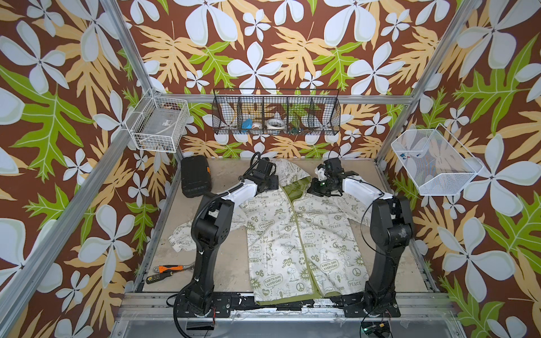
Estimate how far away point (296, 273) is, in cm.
83.1
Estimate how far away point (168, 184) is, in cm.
114.2
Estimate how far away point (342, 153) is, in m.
1.25
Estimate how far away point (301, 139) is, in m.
1.17
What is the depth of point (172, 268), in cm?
83.1
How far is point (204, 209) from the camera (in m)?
0.51
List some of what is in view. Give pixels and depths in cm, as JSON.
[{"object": "white tape roll", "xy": [272, 123], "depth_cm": 100.7}, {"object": "white wire basket", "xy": [158, 122], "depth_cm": 87.3}, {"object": "blue object in basket", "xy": [247, 124], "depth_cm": 94.0}, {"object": "white mesh basket", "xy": [427, 154], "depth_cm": 89.2}, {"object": "black plastic case", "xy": [195, 170], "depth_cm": 110.6}, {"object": "black wire basket", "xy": [290, 111], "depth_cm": 99.5}]
